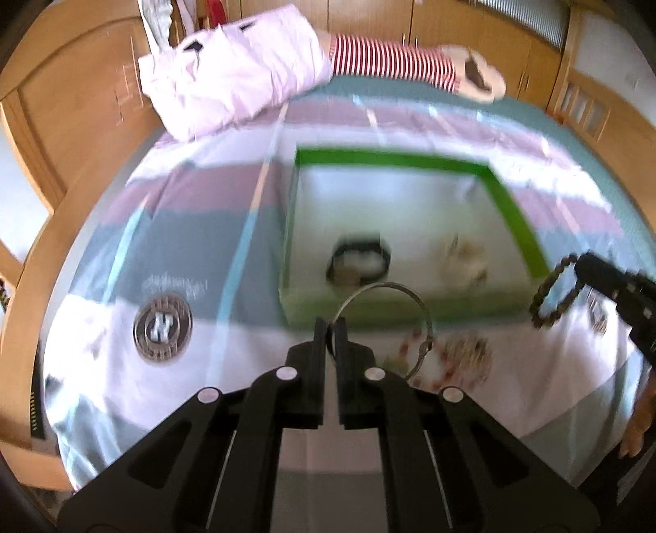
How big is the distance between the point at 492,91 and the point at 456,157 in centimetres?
84.6

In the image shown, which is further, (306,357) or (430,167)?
(430,167)

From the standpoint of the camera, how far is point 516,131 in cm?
56.3

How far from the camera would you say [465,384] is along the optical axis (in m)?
0.202

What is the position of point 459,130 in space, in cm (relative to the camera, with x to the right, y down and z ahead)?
(33.3, -32.8, 51.4)

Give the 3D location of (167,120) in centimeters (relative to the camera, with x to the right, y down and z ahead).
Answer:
(-35.9, -31.2, 41.3)

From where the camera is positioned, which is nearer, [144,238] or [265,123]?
[144,238]

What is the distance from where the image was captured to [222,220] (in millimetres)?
322

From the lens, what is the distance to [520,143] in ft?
1.718

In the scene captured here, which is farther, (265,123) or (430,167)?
(265,123)

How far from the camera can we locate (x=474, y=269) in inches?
9.22

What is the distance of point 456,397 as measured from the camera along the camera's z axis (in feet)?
0.207

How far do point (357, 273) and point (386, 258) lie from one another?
0.134 ft

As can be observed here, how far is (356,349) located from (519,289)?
199 mm

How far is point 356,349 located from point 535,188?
566mm

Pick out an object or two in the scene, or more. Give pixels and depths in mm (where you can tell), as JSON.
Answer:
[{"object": "dark beaded bracelet", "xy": [538, 297]}, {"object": "pink bag", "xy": [230, 78], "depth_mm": 440}, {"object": "thin metal ring bangle", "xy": [386, 285]}, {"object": "red-striped plush", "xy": [394, 62], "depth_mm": 738}, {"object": "green-rimmed box", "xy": [390, 159], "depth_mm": 312}]

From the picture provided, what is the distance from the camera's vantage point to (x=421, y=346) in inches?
8.74

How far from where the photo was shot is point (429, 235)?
0.309 metres
